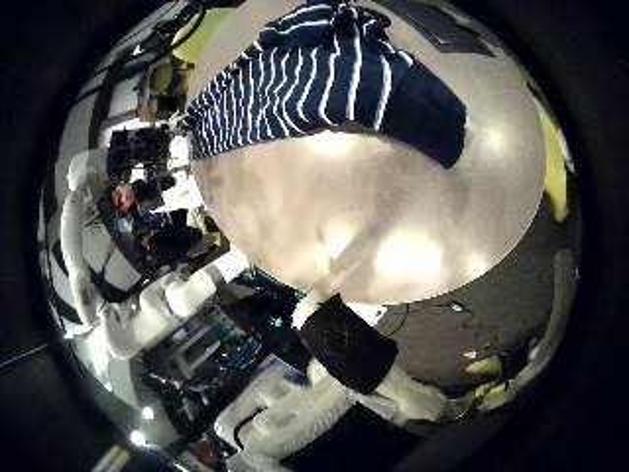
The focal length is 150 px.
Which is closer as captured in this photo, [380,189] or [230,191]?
[380,189]

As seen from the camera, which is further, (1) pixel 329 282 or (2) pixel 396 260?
(1) pixel 329 282

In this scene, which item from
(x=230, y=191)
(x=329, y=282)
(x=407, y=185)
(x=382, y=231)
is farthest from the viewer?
(x=230, y=191)

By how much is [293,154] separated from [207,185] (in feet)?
1.151

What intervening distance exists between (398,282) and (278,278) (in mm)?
293

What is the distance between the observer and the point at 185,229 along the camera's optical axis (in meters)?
1.307

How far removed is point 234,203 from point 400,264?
38.0cm

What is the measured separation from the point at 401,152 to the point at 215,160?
1.362ft

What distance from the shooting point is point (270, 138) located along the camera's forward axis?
0.718 feet

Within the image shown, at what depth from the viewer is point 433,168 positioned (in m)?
0.130

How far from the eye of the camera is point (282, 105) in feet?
0.506

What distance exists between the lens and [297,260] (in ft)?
1.029

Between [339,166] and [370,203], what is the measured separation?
6.6 cm

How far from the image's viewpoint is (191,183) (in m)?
0.777

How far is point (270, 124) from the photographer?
19.0cm

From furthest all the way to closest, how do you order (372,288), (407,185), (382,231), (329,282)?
(329,282) > (372,288) > (382,231) > (407,185)

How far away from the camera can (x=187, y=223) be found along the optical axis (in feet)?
4.375

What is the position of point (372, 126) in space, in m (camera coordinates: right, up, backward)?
(0.063, 0.106, -0.123)

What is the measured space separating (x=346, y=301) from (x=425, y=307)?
1167 mm

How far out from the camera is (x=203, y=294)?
0.395 metres

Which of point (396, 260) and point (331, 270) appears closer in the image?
point (396, 260)

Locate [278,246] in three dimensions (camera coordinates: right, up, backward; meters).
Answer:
(-0.071, -0.034, -0.329)

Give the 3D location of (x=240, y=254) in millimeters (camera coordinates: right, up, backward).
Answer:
(-255, -85, -517)
